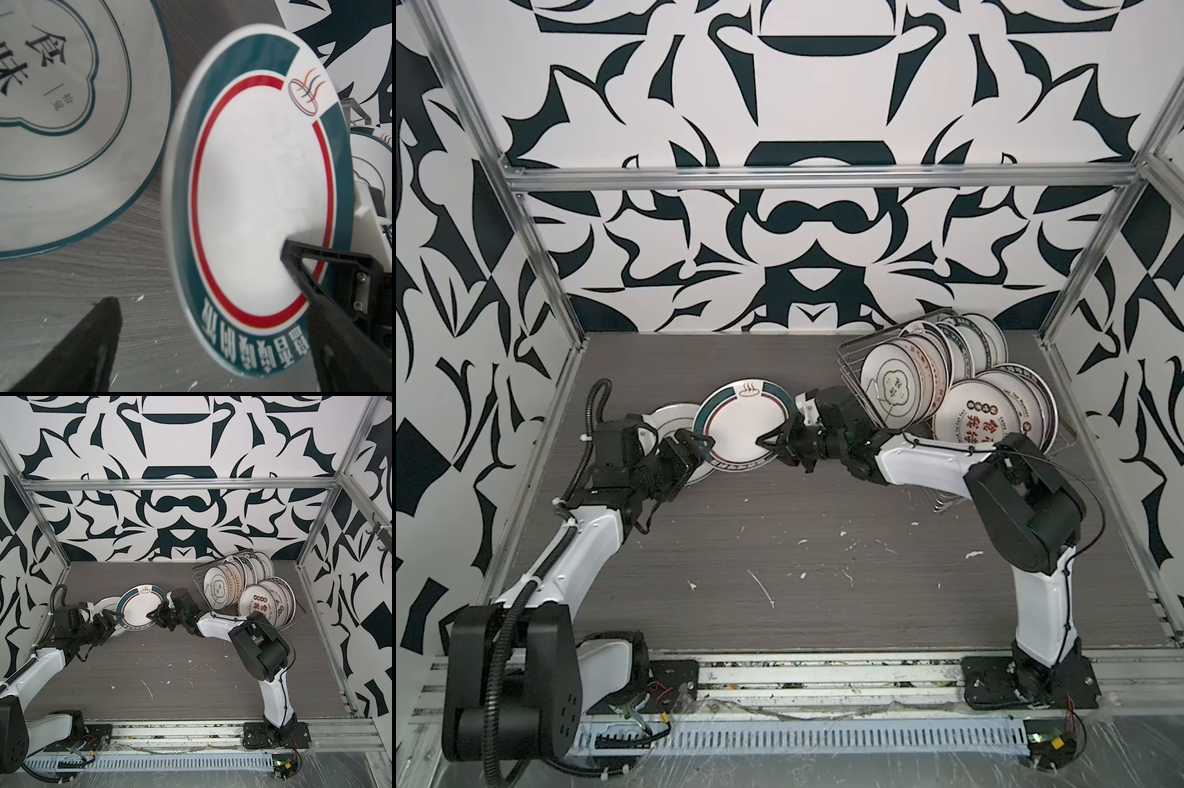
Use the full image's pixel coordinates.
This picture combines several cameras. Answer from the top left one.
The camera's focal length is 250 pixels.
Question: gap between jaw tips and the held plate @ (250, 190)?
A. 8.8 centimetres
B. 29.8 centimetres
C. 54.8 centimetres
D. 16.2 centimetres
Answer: A.

